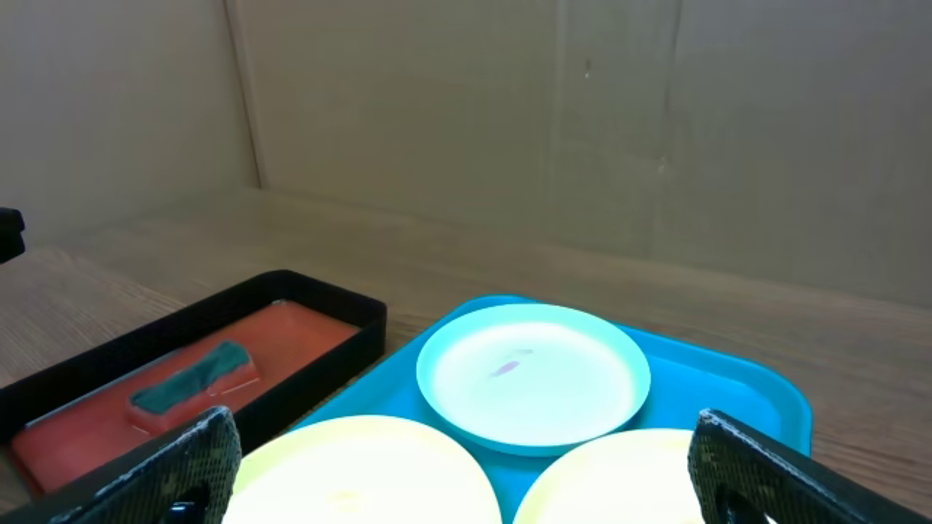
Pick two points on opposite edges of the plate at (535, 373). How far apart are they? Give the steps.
Actual size: about 18.2 cm
Edge pixels: (417, 379), (650, 379)
Apparent size = 650 - 417 = 233 px
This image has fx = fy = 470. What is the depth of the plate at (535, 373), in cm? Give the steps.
Depth = focal length * actual size / apparent size = 470 * 18.2 / 233 = 36.7 cm
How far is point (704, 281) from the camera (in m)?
0.545
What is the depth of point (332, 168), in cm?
88.8
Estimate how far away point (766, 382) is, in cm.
36.7
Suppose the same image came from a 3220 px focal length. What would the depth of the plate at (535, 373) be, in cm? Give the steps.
Depth = focal length * actual size / apparent size = 3220 * 18.2 / 233 = 251.5 cm
